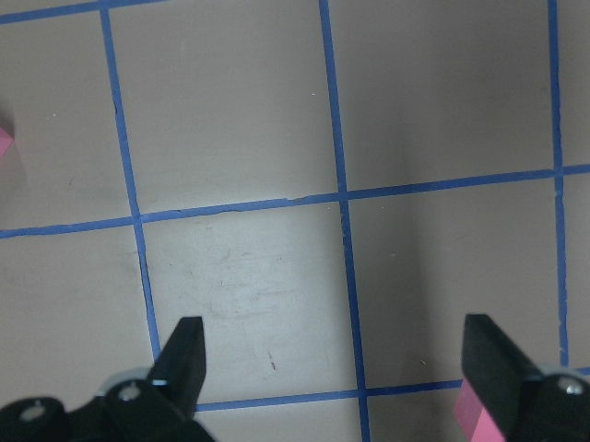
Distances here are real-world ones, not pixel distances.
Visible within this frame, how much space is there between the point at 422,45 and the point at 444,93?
57mm

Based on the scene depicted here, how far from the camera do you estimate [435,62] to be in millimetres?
469

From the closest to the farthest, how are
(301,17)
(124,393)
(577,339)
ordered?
(124,393)
(301,17)
(577,339)

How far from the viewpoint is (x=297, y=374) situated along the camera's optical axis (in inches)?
20.43

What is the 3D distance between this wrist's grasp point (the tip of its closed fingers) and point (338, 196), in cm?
33.9

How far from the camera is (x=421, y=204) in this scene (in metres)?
0.49

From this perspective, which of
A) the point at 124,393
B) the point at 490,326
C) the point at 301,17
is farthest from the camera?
the point at 301,17

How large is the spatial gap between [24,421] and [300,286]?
42.1 centimetres

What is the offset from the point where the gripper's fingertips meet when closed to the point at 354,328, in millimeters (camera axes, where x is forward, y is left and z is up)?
(351, -50, -90)

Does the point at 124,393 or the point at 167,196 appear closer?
the point at 124,393

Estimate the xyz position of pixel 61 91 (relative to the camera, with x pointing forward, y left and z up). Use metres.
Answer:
(0.482, 0.271, 0.144)

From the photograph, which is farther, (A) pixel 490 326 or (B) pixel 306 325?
(B) pixel 306 325

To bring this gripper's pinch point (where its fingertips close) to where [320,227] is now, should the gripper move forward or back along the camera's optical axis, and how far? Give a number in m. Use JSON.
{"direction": "forward", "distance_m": 0.336}

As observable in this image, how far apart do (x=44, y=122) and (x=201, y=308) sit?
27.7 cm

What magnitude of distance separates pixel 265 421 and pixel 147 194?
12.12 inches

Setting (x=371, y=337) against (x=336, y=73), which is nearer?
(x=336, y=73)

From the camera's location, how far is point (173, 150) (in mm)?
488

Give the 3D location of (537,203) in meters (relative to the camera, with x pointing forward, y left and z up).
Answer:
(0.486, -0.265, 0.019)

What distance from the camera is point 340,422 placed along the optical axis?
52.5 cm

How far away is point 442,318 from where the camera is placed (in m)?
0.51

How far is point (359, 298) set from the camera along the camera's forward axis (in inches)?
19.88

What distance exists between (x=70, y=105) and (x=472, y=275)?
0.50m

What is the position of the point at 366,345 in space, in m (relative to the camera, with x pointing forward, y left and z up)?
(0.512, -0.076, -0.150)

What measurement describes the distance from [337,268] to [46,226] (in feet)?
1.13

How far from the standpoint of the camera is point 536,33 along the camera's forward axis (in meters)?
0.46

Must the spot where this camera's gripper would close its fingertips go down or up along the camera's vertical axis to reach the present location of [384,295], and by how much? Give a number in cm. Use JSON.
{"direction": "down", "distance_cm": 5.0}

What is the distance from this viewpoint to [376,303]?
1.657 feet
